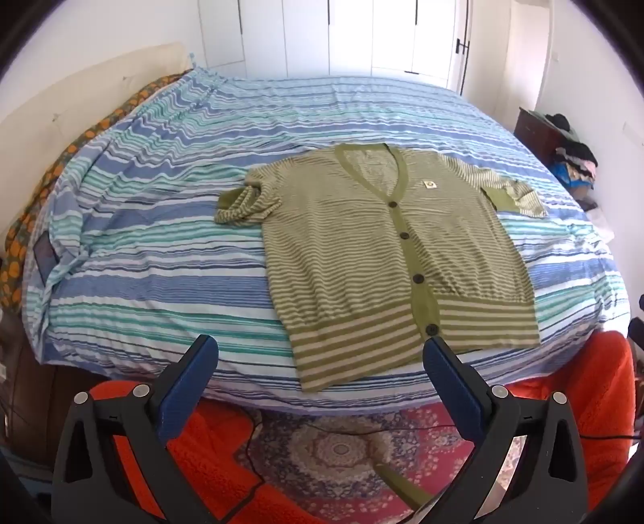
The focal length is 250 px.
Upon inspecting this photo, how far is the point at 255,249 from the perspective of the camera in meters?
0.383

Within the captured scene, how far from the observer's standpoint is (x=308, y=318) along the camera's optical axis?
0.997 ft

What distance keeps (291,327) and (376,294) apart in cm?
11.7

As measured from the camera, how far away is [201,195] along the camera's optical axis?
0.490 metres

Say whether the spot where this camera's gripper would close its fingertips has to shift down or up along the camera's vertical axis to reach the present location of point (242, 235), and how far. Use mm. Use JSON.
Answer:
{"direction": "up", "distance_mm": 86}

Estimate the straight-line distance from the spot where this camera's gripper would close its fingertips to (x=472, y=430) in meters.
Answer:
0.092

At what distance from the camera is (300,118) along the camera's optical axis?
30.04 inches

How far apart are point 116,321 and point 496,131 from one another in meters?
1.425

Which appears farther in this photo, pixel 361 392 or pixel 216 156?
pixel 216 156

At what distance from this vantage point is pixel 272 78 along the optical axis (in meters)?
1.307

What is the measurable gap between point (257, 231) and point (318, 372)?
0.825 feet

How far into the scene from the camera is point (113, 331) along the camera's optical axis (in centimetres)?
28.9

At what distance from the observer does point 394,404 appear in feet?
0.884

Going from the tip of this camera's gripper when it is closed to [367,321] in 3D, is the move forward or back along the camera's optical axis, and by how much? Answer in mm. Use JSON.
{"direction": "forward", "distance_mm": 167}

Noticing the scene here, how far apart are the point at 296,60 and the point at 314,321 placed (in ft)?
7.959

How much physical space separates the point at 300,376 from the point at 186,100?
1140mm

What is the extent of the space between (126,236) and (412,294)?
0.571 metres

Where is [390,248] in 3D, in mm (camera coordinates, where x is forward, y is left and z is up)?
(367, -109, 27)

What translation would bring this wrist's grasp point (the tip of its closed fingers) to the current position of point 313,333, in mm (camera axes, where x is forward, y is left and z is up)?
(162, 6, -46)

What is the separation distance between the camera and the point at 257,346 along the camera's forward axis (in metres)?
0.286

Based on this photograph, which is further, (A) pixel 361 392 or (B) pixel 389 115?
(B) pixel 389 115

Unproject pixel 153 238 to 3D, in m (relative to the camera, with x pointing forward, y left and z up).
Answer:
(0.417, 0.334, 0.056)

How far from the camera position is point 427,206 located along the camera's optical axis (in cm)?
44.4

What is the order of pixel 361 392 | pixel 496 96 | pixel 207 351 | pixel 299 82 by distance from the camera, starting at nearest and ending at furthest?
pixel 207 351
pixel 361 392
pixel 299 82
pixel 496 96

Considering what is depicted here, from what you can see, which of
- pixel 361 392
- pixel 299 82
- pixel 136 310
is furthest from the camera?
pixel 299 82

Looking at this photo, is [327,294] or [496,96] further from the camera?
[496,96]

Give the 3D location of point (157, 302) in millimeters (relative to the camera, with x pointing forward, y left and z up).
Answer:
(316, 245, -55)
